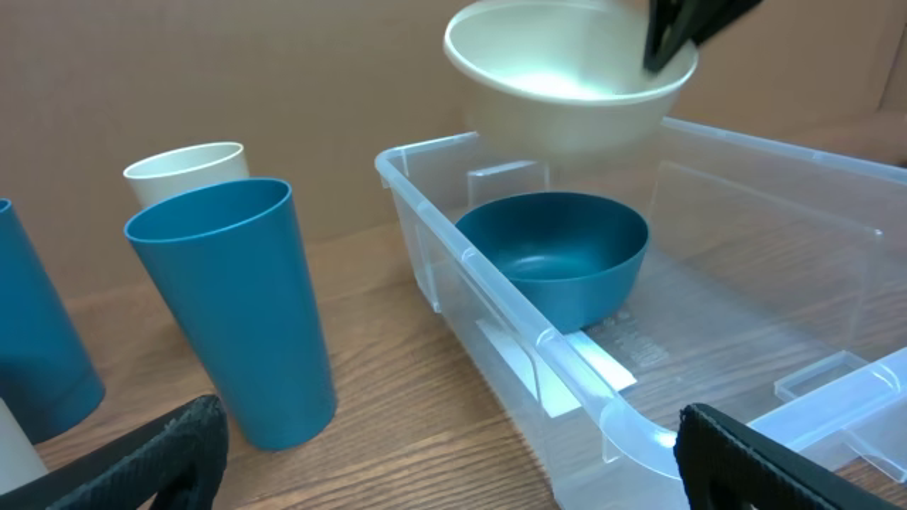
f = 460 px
> Which way, right or left, should the dark blue tall cup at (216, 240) be pushed, as seen from the camera, to bring it to the middle of the picture?
right
> Is the horizontal gap from the dark blue tall cup to the left edge bigger than half the image width?
no
